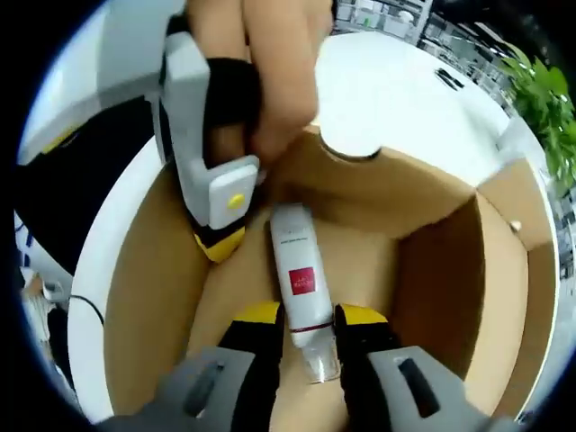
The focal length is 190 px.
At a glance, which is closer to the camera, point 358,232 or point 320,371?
point 320,371

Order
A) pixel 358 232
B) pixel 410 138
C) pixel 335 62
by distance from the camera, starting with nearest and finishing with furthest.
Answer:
pixel 358 232, pixel 410 138, pixel 335 62

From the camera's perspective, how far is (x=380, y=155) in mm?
84

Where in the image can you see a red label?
(301, 280)

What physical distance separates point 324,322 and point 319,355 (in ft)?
0.073

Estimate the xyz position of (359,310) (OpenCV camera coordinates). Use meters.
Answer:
(0.032, 0.051, 0.094)

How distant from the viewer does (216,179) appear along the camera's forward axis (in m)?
0.060

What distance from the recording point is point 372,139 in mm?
205

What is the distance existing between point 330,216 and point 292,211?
36 millimetres

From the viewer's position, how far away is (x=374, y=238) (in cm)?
15.0

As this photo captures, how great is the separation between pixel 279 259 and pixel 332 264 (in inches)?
1.90

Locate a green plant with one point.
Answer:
(540,99)

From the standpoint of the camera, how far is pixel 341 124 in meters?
0.212

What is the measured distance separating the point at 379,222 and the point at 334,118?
0.156 metres

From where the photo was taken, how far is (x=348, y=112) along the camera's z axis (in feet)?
0.739

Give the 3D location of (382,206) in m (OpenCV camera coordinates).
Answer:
(0.053, -0.009, 0.118)

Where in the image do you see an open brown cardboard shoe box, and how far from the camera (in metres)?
(423, 261), 0.114 metres

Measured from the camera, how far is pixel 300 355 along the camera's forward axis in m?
0.112

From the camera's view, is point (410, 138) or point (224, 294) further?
point (410, 138)

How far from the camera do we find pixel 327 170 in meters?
0.105
